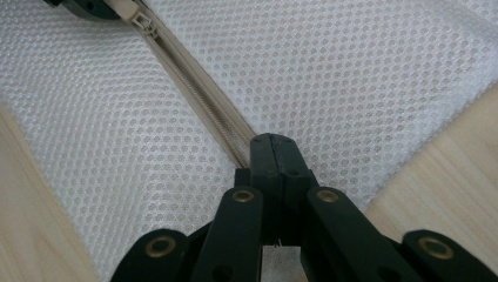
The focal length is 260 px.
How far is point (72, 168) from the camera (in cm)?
11.9
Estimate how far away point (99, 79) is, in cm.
12.9
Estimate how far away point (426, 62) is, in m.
0.12
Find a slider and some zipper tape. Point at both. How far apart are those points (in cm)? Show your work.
Slider: at (145, 24), depth ≈ 13.2 cm
Zipper tape: at (201, 99), depth ≈ 10.8 cm
Offset in the image plane ≈ 5.5 cm
Depth offset = 13.2 - 10.8 = 2.4 cm
Straight-line distance = sqrt(offset in the image plane^2 + depth offset^2) = sqrt(5.5^2 + 2.4^2) = 6.0 cm
